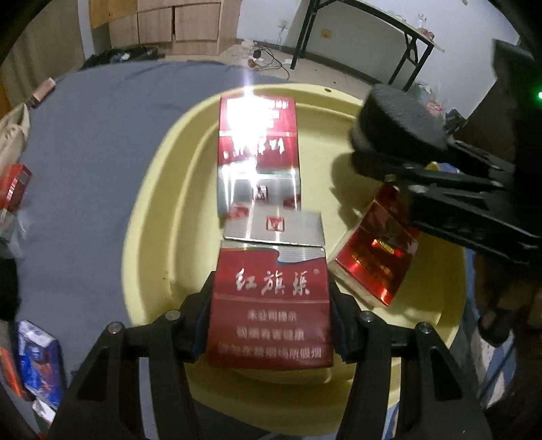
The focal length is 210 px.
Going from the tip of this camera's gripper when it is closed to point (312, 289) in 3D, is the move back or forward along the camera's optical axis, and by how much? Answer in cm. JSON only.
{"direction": "back", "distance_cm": 3.8}

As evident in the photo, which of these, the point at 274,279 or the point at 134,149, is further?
the point at 134,149

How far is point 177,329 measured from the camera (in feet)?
0.226

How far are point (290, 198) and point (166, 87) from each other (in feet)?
0.666

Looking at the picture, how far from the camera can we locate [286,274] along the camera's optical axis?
0.096 metres

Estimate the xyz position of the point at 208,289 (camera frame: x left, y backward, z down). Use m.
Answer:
(0.028, -0.094, 0.032)

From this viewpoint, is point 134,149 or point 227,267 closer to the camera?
point 227,267

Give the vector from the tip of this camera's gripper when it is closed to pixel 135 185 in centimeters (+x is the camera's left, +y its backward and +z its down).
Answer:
(10.0, -0.4, -6.4)

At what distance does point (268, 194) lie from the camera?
0.404ft

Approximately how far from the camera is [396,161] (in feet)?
0.348

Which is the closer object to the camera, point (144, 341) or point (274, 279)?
point (144, 341)

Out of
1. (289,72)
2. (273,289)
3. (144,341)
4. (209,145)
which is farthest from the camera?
(289,72)

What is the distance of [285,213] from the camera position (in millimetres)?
116

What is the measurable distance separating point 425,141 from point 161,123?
0.687 feet

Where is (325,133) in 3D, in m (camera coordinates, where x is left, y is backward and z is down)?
(-0.050, -0.166, -0.079)

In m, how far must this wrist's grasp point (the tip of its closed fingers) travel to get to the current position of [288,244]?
0.038

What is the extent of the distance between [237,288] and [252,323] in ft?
0.058

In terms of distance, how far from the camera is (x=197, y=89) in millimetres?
187

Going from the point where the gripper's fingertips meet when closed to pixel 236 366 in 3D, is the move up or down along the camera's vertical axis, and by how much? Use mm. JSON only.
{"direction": "down", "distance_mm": 27}

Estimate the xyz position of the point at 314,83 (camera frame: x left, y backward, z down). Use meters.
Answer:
(-0.315, -1.133, -0.938)

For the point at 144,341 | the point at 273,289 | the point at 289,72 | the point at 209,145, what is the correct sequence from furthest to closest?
the point at 289,72 → the point at 209,145 → the point at 273,289 → the point at 144,341

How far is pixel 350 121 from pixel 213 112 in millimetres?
118

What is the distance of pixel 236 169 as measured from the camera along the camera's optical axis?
0.124 metres

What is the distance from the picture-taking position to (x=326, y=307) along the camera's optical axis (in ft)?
0.290

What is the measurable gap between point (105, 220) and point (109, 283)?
0.153ft

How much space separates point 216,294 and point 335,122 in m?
0.166

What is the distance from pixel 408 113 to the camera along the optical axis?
0.093 meters
